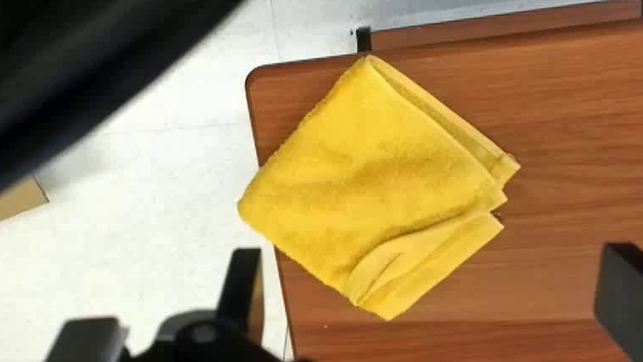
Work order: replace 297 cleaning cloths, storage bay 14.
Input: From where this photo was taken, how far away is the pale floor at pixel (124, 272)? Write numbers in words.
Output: one thousand four hundred thirty millimetres
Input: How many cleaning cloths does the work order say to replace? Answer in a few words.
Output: 297 cleaning cloths
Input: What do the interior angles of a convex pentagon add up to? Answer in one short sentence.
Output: They add up to 540 degrees.
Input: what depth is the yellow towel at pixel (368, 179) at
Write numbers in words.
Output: four hundred eighty-two millimetres
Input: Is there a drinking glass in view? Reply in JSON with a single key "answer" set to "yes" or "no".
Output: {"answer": "no"}
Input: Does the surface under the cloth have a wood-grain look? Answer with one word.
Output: Yes
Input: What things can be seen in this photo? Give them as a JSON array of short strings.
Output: ["folded yellow towel", "brown wood-grain table", "pale floor", "black gripper parts"]
